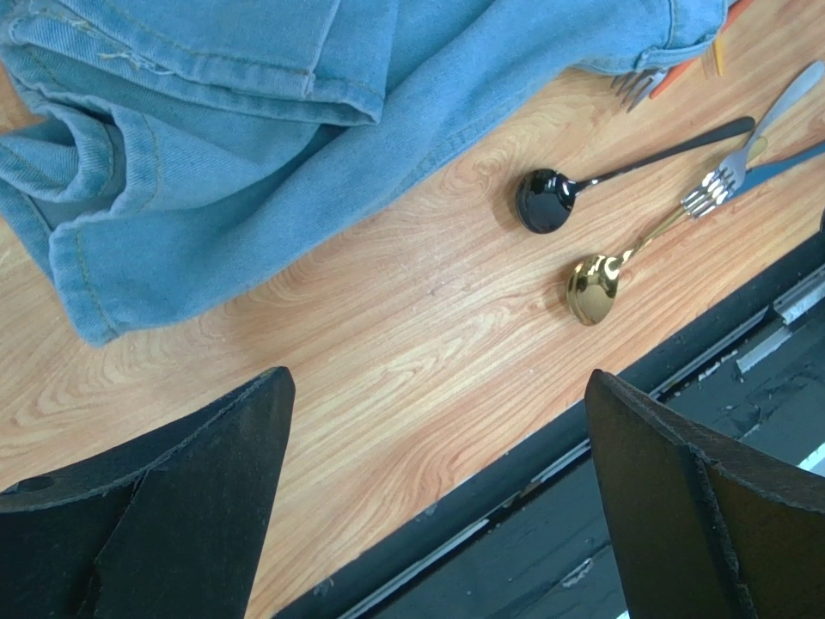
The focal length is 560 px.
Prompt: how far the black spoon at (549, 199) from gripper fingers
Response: About 21 cm

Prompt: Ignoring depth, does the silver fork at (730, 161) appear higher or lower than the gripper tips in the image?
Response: Higher

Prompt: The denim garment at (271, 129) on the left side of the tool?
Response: Yes

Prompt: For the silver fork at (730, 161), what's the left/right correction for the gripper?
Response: Right 20 cm

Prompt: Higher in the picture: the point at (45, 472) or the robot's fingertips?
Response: The robot's fingertips

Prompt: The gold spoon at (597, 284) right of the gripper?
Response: Yes

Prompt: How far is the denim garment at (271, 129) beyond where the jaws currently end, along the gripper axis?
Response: About 17 cm

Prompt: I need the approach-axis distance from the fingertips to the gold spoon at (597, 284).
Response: About 16 cm

